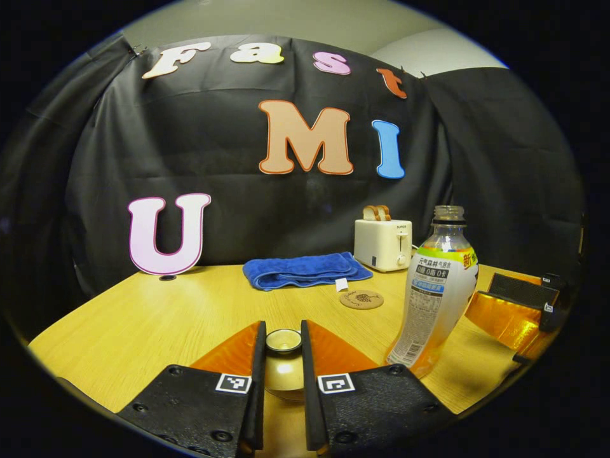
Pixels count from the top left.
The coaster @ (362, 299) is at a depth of 372 millimetres.
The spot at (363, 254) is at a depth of 644 millimetres.
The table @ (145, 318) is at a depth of 242 millimetres.
